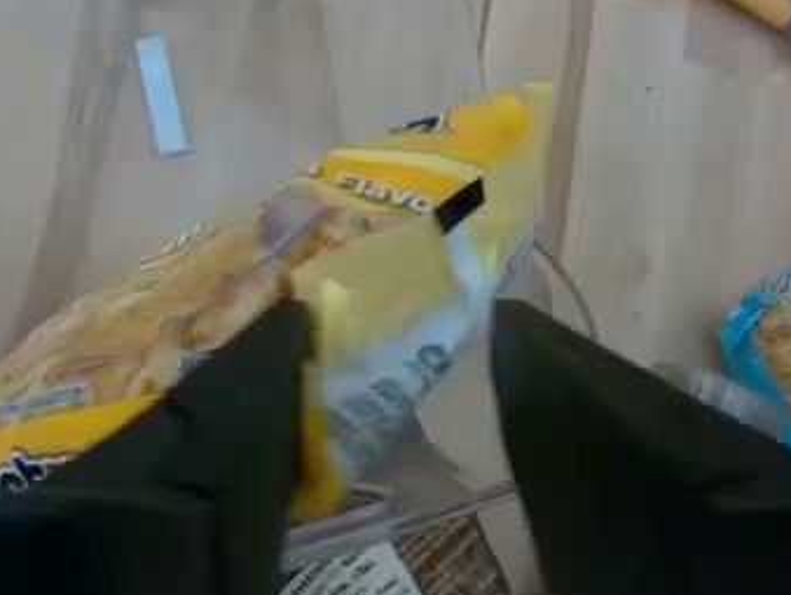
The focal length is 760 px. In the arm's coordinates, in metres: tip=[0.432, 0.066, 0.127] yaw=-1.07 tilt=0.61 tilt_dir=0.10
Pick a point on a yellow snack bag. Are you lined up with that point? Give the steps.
Yellow snack bag: pixel (193, 298)
Going straight down, the gripper lands at: (404, 329)
Offset right in the picture ~ -0.028 m
Offset up in the picture ~ 0.006 m
Picture right, in the arm's axes = (cos(yaw), sin(yaw)) = (cos(-1.07), sin(-1.07)) = (0.480, -0.877)
Picture up, in the arm's axes = (-sin(yaw), cos(yaw)) = (0.877, 0.480)
Move = offset right * picture right + offset up * picture up = -0.028 * (0.480, -0.877) + 0.006 * (0.877, 0.480) = (-0.008, 0.027) m
New position = tip + move = (0.432, 0.066) + (-0.008, 0.027) = (0.424, 0.093) m
Distance to move = sqrt((-0.008)**2 + 0.027**2) = 0.028 m
Lined up (within 0.02 m)? 0.028 >= 0.02, so no
